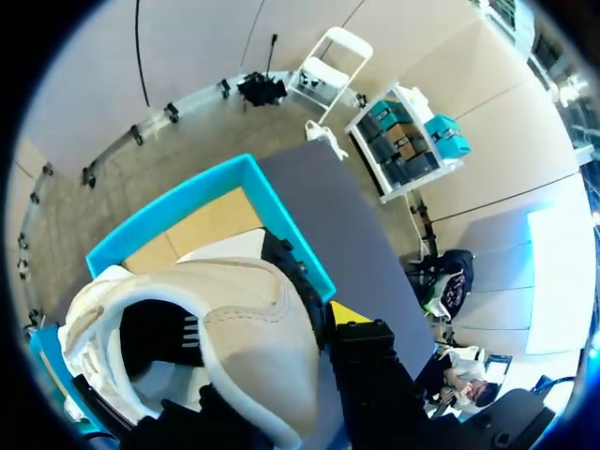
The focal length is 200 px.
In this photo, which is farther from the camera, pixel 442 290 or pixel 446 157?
pixel 442 290

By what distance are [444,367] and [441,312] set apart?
58.3cm

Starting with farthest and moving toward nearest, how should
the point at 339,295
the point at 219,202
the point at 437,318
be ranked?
the point at 437,318 > the point at 339,295 > the point at 219,202

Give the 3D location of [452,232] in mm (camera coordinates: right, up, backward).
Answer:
(1397, -14, -1631)

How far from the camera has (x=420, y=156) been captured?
1.24 m

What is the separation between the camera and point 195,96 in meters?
1.14

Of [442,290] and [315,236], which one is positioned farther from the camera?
[442,290]

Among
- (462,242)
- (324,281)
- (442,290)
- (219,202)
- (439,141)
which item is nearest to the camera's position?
(324,281)

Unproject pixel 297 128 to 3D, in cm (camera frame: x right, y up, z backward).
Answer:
(-13.2, 86.0, -150.9)

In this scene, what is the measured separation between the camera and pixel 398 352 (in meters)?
0.55

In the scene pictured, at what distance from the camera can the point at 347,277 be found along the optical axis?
0.52 metres

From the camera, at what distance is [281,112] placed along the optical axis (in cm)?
147.4

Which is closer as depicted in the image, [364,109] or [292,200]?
[292,200]

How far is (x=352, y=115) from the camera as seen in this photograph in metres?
1.84

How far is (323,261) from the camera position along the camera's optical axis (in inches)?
19.80

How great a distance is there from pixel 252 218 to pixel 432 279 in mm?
1635

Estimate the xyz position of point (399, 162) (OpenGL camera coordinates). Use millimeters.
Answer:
(702, 552, -1427)

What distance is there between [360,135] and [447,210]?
3.704 ft

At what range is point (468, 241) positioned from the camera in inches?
57.89

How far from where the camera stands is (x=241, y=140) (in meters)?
1.28

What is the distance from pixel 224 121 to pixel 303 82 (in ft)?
3.19

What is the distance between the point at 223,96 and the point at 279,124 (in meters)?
0.58

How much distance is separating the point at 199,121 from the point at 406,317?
1.74 meters
